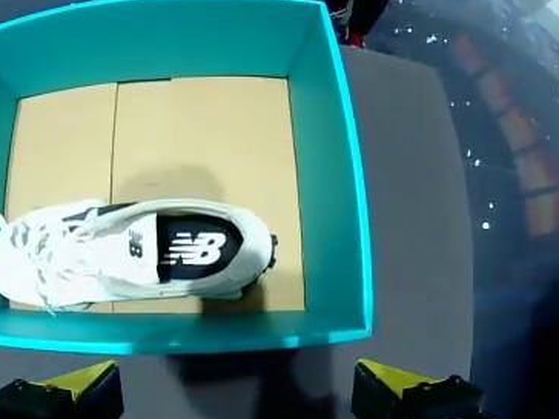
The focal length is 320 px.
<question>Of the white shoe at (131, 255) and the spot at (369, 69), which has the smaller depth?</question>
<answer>white shoe at (131, 255)</answer>
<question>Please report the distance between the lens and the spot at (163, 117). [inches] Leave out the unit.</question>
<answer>13.9</answer>
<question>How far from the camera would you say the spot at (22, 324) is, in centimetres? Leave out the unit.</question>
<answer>19.9</answer>
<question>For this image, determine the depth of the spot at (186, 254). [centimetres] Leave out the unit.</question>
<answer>28.4</answer>
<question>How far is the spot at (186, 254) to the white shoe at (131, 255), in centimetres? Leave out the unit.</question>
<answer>6.6</answer>
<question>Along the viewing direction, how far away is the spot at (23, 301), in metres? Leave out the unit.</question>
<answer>0.229</answer>
